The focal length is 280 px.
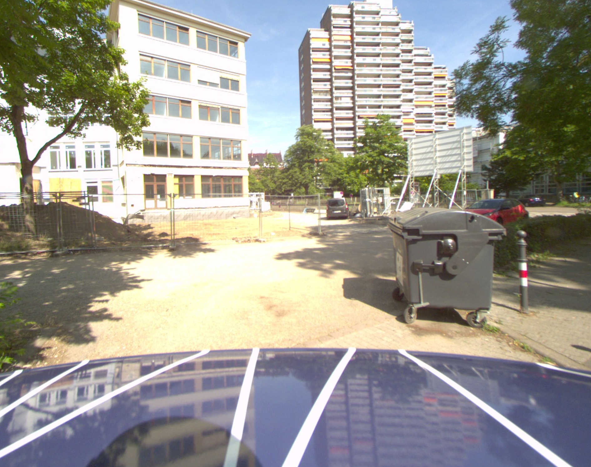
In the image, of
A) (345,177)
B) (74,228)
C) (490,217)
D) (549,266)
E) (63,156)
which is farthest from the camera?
(345,177)

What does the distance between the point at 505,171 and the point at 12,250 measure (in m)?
48.1

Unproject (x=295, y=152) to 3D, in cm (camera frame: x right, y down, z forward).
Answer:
(-25, -1210, 4194)

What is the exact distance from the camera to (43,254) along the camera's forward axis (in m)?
8.41

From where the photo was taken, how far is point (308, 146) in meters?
41.7

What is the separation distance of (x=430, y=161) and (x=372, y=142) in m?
11.1

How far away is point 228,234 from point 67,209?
326 inches

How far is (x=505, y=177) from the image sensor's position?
41.7 m

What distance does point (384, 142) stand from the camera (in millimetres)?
31848

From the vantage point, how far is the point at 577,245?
354 inches

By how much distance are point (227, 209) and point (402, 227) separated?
28579 mm

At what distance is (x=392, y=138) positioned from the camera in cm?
3208

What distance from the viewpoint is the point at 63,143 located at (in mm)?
27301

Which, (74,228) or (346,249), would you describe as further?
(74,228)

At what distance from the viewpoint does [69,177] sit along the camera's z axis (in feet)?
91.6

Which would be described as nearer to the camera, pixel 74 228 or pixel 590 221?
pixel 590 221

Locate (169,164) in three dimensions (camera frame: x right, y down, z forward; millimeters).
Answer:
(-12719, -6841, 26509)

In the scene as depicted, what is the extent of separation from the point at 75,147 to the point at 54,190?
533 cm

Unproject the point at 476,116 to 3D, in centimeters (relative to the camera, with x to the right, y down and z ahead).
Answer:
(430, -285, 731)

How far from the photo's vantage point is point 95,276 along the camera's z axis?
6.60 m

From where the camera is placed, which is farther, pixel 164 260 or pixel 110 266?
pixel 164 260

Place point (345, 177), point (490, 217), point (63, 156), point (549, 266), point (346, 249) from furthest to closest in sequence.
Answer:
point (345, 177)
point (63, 156)
point (490, 217)
point (346, 249)
point (549, 266)

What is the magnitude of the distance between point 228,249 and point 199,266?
2824mm
